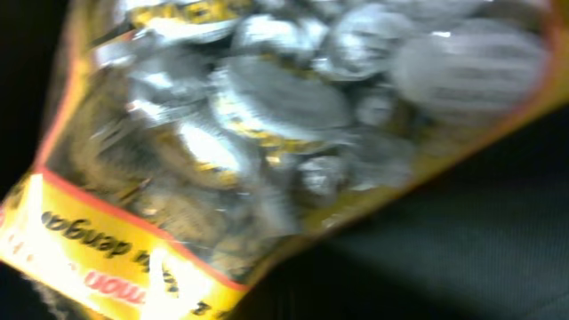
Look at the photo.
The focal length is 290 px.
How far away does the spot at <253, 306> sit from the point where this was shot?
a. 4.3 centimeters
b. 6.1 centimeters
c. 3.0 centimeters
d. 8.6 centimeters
b
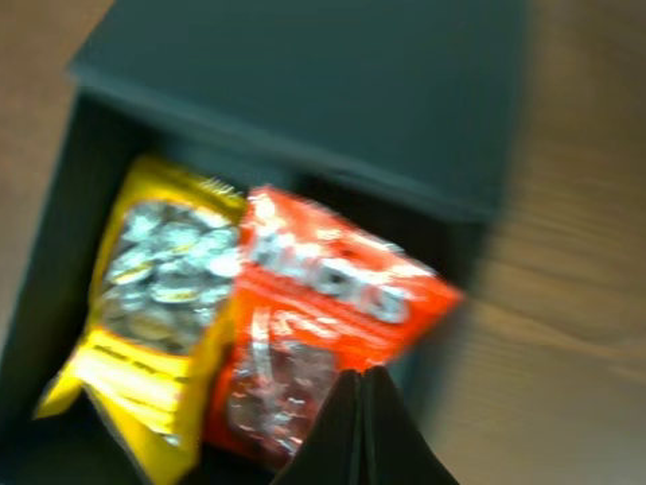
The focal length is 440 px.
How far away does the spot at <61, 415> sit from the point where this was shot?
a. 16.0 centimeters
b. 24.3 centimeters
b
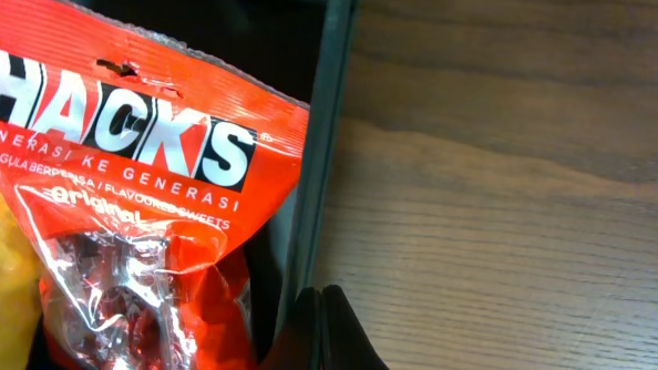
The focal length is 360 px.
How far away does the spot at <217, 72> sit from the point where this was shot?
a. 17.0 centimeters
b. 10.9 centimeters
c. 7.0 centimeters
b
